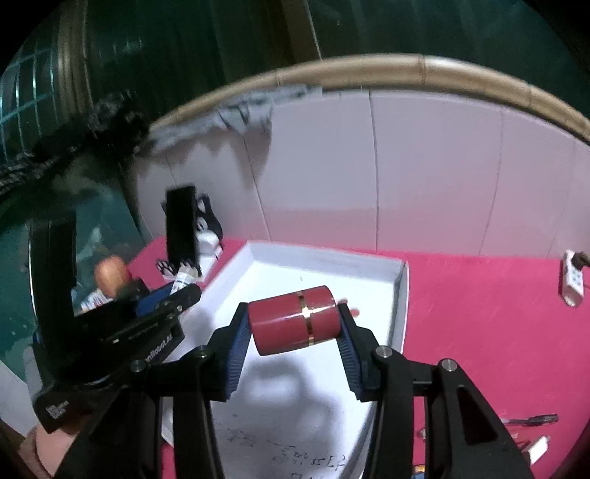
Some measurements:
Please identify which of the spot at (153, 327) and the spot at (349, 282) is nearest the camera. Answer: spot at (153, 327)
Distance from camera: which is greater, the spot at (378, 319) or the spot at (362, 184)? Answer: spot at (362, 184)
What's the range from the camera to the spot at (325, 57) in cm? Digits only. Answer: 29.0
